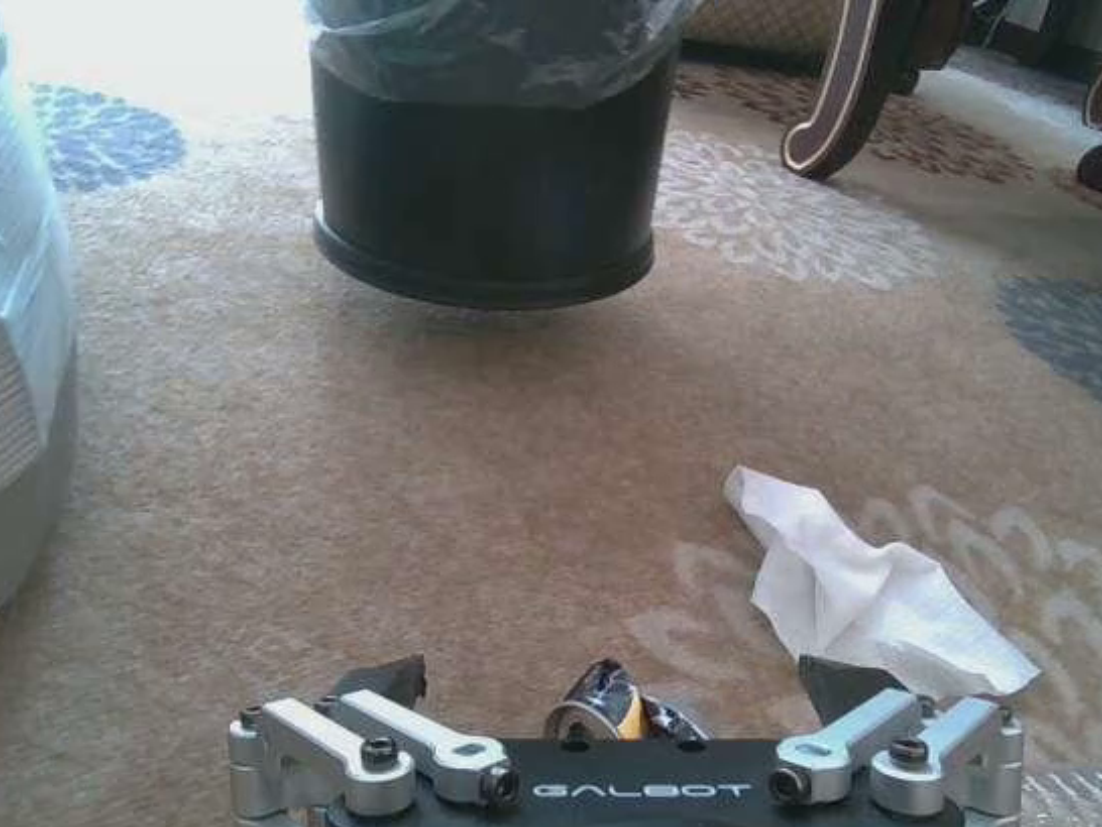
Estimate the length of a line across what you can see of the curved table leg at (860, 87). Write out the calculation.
Physical span: about 8.0 cm
Edge pixels: (824, 71), (885, 98)
Span in pixels = sqrt((885 - 824)^2 + (98 - 71)^2) = 67 px
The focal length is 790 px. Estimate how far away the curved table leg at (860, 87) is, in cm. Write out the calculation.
Depth = focal length * physical span / span in pixels = 790 * 8.0 / 67 = 94.3 cm
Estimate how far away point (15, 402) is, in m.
0.253
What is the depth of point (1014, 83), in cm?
217.6
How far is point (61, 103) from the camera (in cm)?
67.6
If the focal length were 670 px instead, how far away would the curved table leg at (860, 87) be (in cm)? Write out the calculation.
Depth = focal length * physical span / span in pixels = 670 * 8.0 / 67 = 80.0 cm
